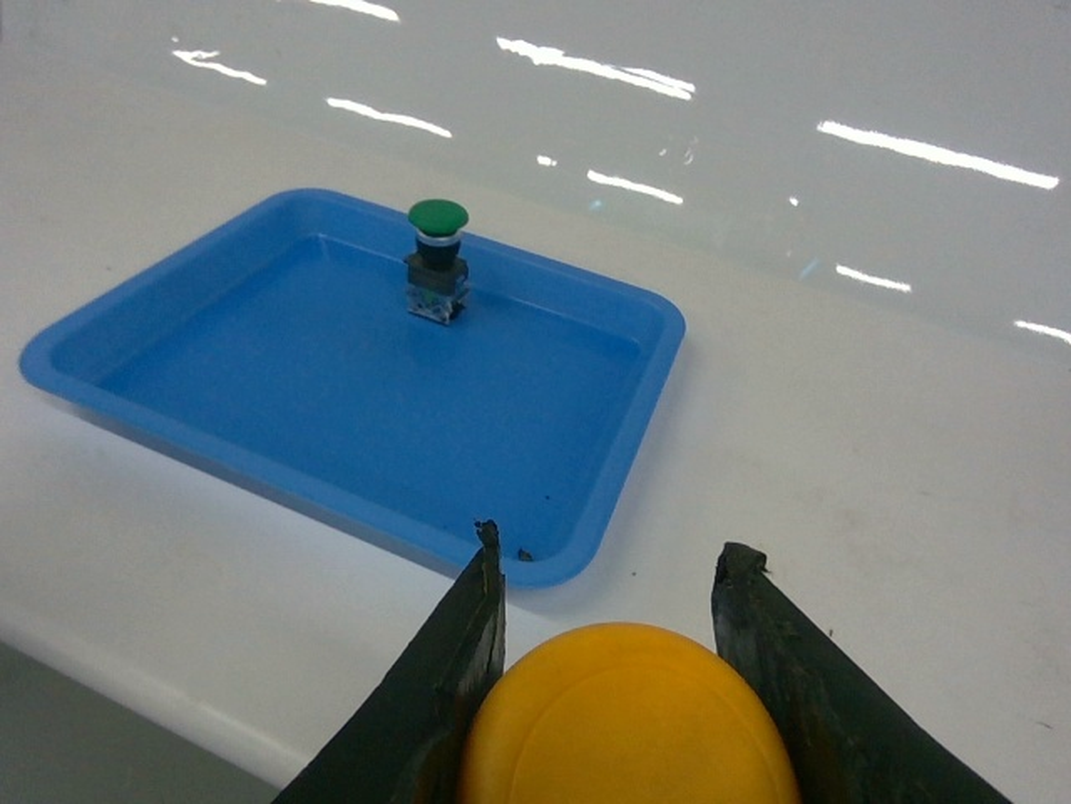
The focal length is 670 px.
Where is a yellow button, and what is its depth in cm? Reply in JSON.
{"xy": [628, 721], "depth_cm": 6.9}
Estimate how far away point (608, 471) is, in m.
0.346
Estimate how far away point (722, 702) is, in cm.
7.2
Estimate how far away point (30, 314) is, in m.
0.425
